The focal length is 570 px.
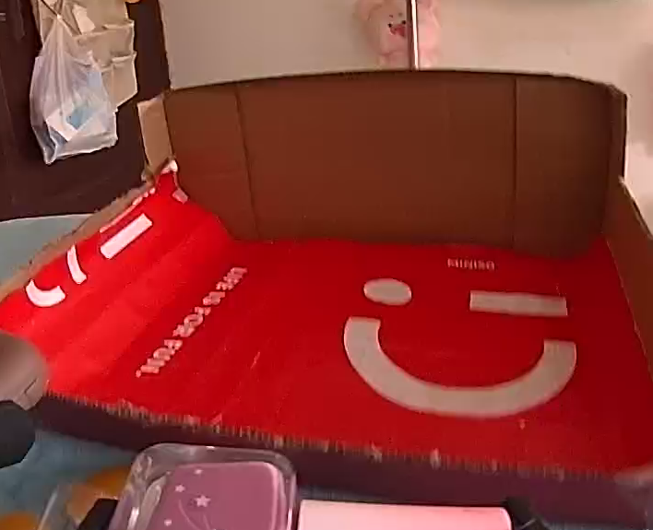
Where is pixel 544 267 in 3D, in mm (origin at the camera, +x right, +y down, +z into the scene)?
(161, -2, 398)

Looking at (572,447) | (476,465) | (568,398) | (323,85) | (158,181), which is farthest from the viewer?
(158,181)

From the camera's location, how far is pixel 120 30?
49.10 inches

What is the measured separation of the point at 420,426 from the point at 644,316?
0.133m

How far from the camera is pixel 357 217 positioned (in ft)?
1.475

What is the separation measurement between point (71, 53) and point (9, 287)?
945mm

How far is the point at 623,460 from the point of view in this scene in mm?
215

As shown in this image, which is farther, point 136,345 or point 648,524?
point 136,345

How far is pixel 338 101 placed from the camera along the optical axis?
41.3cm

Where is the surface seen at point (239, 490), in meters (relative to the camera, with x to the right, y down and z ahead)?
(-0.017, 0.043, 0.101)

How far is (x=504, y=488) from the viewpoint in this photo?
187 millimetres

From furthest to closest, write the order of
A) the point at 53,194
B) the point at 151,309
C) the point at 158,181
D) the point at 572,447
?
the point at 53,194, the point at 158,181, the point at 151,309, the point at 572,447

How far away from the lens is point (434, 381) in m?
0.290

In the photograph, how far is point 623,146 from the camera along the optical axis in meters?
0.335

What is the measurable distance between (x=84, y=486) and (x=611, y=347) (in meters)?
0.280

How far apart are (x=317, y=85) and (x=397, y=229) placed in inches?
5.04

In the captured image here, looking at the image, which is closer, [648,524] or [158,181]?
[648,524]

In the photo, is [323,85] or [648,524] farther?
[323,85]

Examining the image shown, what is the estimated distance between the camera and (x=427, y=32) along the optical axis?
126.2cm

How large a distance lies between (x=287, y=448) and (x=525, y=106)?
294 mm

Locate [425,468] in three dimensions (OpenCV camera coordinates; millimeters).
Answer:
(36, 72, 190)

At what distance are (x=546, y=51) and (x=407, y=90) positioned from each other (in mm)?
1070

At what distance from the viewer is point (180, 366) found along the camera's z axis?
317 millimetres
